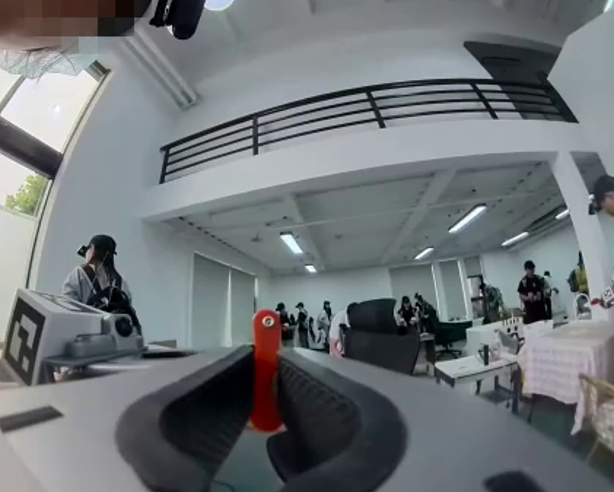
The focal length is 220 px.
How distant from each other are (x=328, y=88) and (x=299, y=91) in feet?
1.358

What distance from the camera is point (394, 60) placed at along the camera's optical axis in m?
2.666

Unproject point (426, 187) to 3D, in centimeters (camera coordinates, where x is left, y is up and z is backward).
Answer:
(-168.2, 79.9, -288.0)

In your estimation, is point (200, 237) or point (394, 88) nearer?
point (394, 88)

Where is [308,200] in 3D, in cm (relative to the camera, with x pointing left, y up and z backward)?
(-2.6, 64.1, -308.0)

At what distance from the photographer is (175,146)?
2874 millimetres

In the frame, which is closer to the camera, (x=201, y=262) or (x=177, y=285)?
(x=177, y=285)

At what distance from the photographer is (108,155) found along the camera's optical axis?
1926 millimetres

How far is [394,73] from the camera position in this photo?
259.3 centimetres

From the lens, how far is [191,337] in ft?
10.704

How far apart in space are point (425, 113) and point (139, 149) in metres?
3.818

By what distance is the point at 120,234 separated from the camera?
2.102 meters

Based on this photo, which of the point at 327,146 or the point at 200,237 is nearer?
the point at 327,146

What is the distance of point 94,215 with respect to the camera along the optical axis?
175.4 cm

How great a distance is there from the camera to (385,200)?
3252 millimetres

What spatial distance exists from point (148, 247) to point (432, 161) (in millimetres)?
3539

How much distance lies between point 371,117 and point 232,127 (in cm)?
185.8

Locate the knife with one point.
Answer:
(266, 373)
